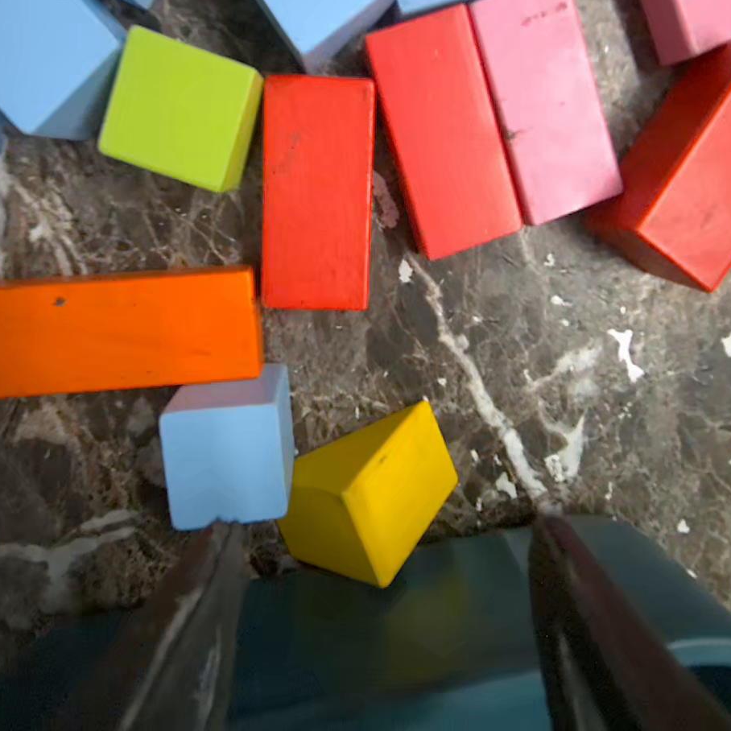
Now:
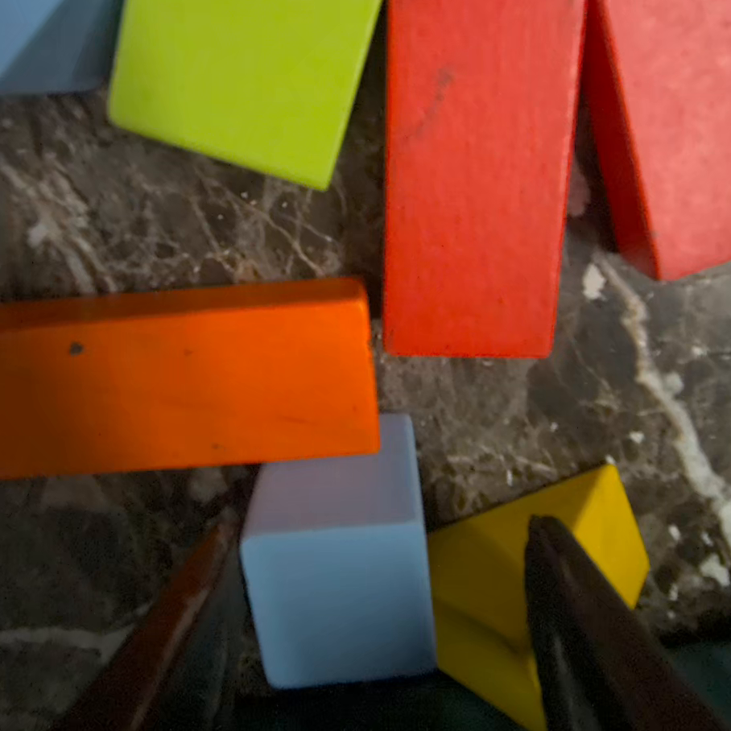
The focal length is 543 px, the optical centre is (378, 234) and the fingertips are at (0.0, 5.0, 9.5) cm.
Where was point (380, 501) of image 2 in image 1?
[254, 397]
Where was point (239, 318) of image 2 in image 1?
[169, 282]
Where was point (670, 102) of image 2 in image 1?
[425, 154]
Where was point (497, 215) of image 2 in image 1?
[330, 217]
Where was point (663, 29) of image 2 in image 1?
[418, 115]
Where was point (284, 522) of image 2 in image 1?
[192, 405]
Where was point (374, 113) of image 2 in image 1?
[262, 160]
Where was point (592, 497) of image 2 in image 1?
[409, 418]
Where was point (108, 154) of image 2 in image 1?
[89, 181]
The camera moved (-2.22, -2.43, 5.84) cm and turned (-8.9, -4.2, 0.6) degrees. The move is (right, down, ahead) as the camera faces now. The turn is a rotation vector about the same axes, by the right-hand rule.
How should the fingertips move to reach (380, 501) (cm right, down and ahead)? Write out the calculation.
In image 1: (254, 397)
Lens distortion: small
With the camera's turn undone = (254, 397) rotated by (8.9, 4.2, -0.6) degrees = (300, 308)
Disparity in y = 308 - 501 = -193 px
Pixels from centre = 308 - 234 = 74 px
Depth = (focal length * move down - pixels from centre * move ahead) / disparity = (543 * (-2.43) - 74 * 5.84) / (-193) = (-1319.49 - 432.16) / (-193) = -1751.65 / (-193) = 9.1 cm
Right of the camera ~ 0.0 cm
Down from the camera ~ 4.2 cm
Offset = (right, down, depth) - fingertips = (0.0, 4.2, 9.1) - (0.0, 5.0, 9.5) = (0.0, -0.8, -0.4) cm
Is that point where the fingertips would close? yes
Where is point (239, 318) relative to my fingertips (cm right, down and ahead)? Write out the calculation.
In image 1: (169, 282)
Lens distortion: small
With the camera's turn undone = (169, 282) rotated by (8.9, 4.2, -0.6) degrees = (214, 199)
Disparity in y = 199 - 318 = -119 px
Pixels from centre = 199 - 234 = -35 px
Depth = (focal length * move down - pixels from centre * move ahead) / disparity = (543 * (-2.43) - (-35) * 5.84) / (-119) = (-1319.49 - (-204.4)) / (-119) = -1115.09 / (-119) = 9.4 cm
Right of the camera = (x - centre x) * depth / focal length = (239 - 378) * 9.4 / 543 = -2.4 cm
Down from the camera = (y - centre y) * depth / focal length = (318 - 234) * 9.4 / 543 = 1.5 cm
Offset = (right, down, depth) - fingertips = (-2.4, 1.5, 9.4) - (0.0, 5.0, 9.5) = (-2.4, -3.5, -0.1) cm
Is that point where the fingertips would close? no
